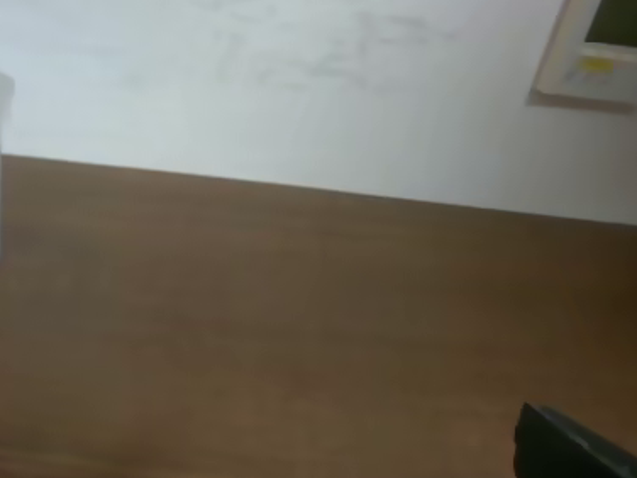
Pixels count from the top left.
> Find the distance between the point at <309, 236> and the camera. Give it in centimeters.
Approximately 53.7 cm.
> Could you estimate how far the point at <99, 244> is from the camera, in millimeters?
Estimated at 447 mm.
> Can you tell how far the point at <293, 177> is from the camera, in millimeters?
Somewhere near 635 mm.
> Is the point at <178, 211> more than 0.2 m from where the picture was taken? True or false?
true
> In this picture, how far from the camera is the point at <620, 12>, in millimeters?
I'd say 594 mm.
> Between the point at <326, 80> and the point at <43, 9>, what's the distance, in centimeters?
That's roughly 29.5 cm.
